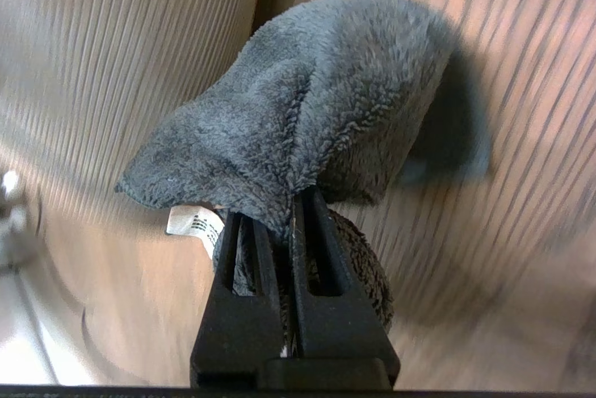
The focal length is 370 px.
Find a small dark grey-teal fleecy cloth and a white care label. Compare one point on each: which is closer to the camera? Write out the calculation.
Small dark grey-teal fleecy cloth: pixel (299, 108), depth ≈ 11.2 cm
White care label: pixel (192, 224), depth ≈ 13.3 cm
Compare the depths: 11.2 < 13.3
Closer: small dark grey-teal fleecy cloth
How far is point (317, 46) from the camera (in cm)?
11.4
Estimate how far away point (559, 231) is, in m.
0.149
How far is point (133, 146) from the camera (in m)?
0.195
